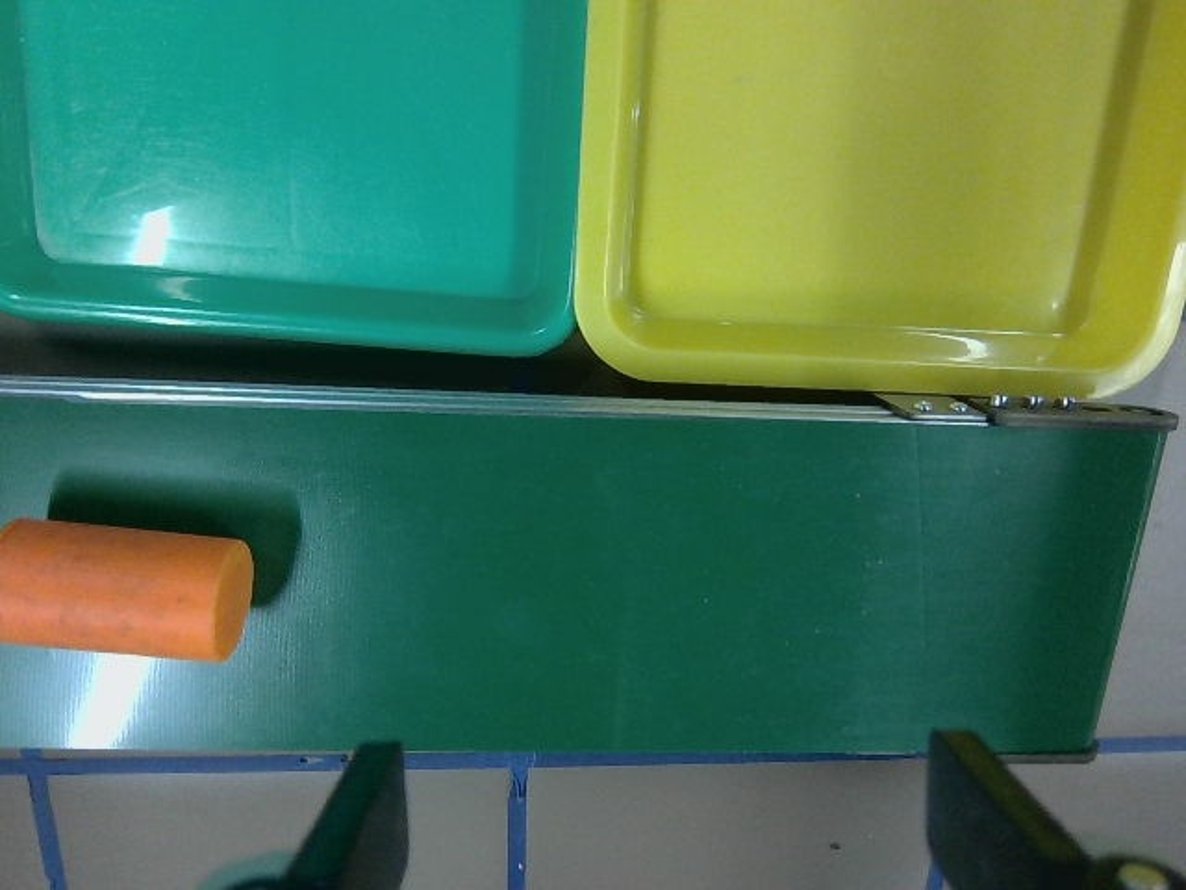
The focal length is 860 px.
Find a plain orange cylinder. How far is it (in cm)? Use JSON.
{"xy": [97, 588], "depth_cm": 29.8}
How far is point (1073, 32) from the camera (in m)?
0.360
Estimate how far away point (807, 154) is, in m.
0.368
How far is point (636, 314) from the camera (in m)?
0.375
